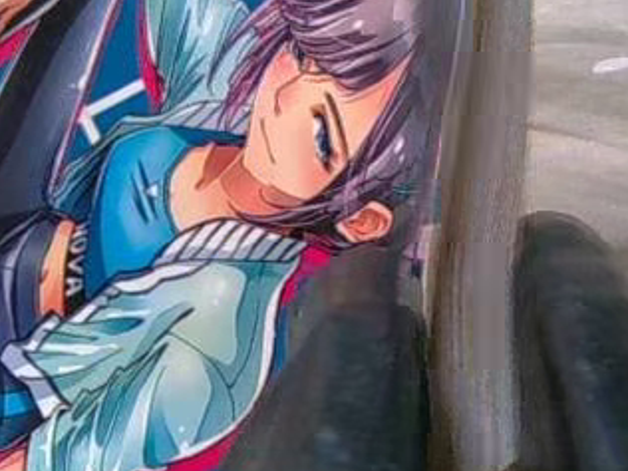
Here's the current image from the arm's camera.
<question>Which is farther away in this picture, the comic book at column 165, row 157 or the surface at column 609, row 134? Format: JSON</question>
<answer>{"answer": "surface at column 609, row 134"}</answer>
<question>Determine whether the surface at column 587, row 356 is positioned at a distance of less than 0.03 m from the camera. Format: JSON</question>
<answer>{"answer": false}</answer>
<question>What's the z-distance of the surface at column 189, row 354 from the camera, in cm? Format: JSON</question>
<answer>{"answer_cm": 14.0}</answer>
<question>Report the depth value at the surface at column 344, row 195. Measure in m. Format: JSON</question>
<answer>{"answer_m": 0.127}</answer>
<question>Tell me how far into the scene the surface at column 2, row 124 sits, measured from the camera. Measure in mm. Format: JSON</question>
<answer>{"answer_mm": 185}</answer>
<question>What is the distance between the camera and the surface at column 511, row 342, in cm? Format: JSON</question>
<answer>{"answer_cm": 7.8}</answer>
